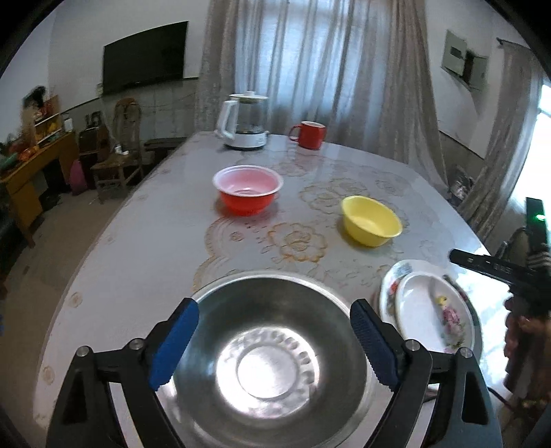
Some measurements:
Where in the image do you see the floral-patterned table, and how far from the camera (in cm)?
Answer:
(138,258), 25.3 centimetres
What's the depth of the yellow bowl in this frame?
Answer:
38.0 centimetres
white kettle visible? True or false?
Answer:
True
